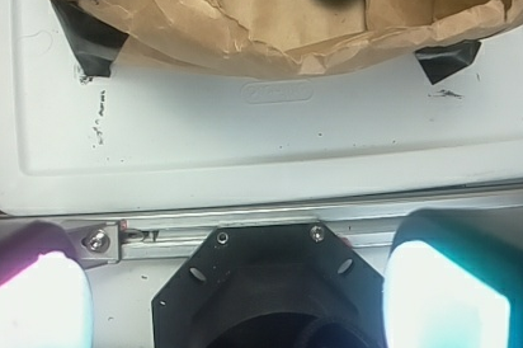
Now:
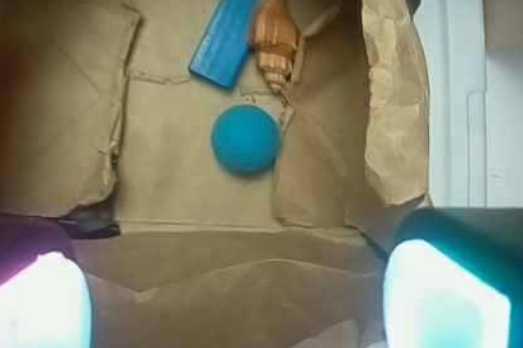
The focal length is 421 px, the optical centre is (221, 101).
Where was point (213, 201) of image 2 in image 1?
[310, 30]
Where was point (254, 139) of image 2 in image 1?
out of view
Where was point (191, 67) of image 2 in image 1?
out of view
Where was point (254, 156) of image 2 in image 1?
out of view
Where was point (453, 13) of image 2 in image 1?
out of view
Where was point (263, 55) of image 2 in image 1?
out of view
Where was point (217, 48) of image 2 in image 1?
out of view
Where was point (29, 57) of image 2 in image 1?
out of view
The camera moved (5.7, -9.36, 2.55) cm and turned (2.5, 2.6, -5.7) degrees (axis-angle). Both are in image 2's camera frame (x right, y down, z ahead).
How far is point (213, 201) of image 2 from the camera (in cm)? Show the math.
Same point in image 1: (310, 30)
Lens distortion: small
Corrected for the turn = (310, 30) rotated by (-2.5, -2.6, 5.7) degrees = (295, 57)
Disparity in y = 57 - 201 = -144 px
Pixels from centre = 57 - 101 = -44 px
Depth = (focal length × move down - pixels from centre × move ahead) / disparity = (421 × (-9.36) - (-44) × 2.55) / (-144) = (-3940.56 - (-112.2)) / (-144) = -3828.36 / (-144) = 26.6 cm
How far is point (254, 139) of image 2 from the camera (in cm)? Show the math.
Same point in image 1: out of view, so can't triangulate
Depth by eye ≈ 24.1 cm
